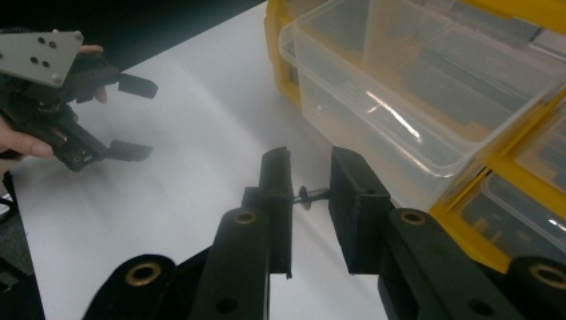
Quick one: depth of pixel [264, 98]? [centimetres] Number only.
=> 41.0
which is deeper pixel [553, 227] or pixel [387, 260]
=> pixel [553, 227]
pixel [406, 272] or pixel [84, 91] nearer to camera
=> pixel [406, 272]
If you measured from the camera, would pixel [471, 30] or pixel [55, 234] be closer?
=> pixel [471, 30]
